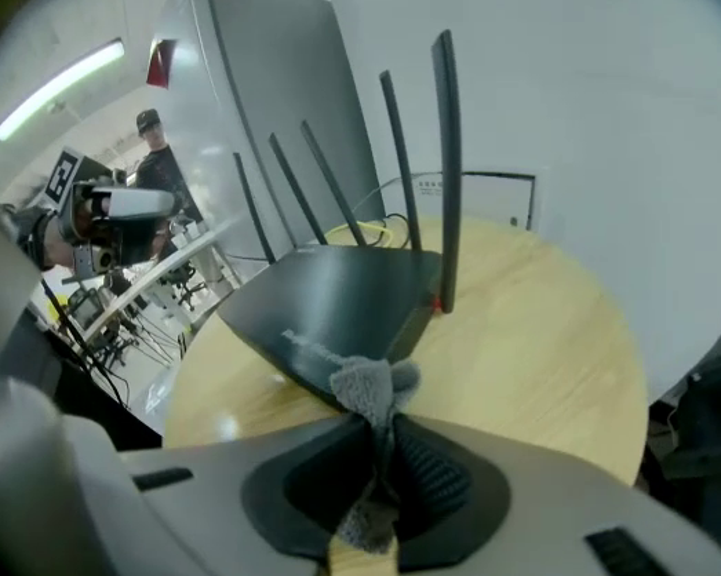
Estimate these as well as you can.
Query: Would you say the small grey cloth near (366,385) sits under 200mm away from the camera?
Result: Yes.
Query: Is the surface at (252,252) less than 1300mm from the camera?
Result: Yes.
Query: In three-dimensional space, how far apart are the surface at (252,252) and the small grey cloth near (366,385)?
Result: That's roughly 631mm.
Query: please estimate depth for the surface at (201,374)
Result: Around 229mm.
Query: Quick one: depth of the surface at (421,254)?
Result: It's 216mm away.
Query: Find the depth of the surface at (268,317).
Result: Roughly 200mm from the viewpoint.
Query: Report the depth value at the surface at (273,208).
Result: 493mm from the camera.
Query: What's the camera depth reading for the surface at (226,397)?
Result: It's roughly 188mm from the lens.
